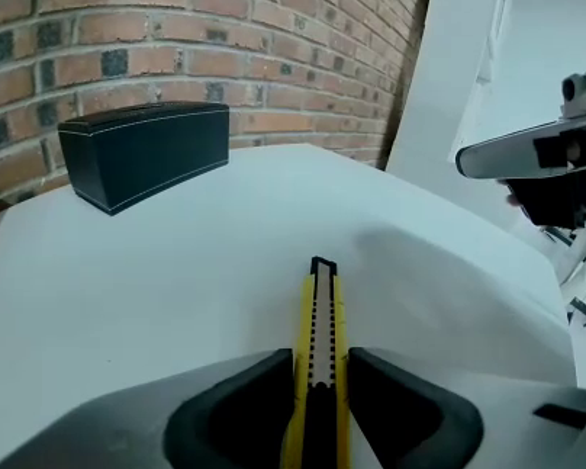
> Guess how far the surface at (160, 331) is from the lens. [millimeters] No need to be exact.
115
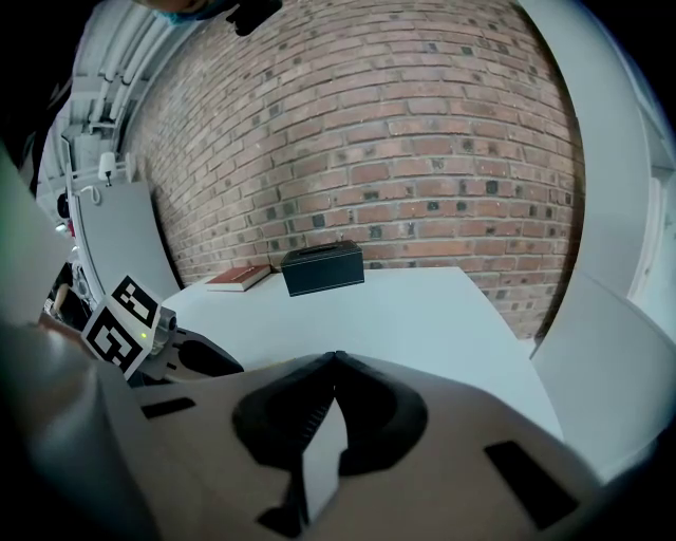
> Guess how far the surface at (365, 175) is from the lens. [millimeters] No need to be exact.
403
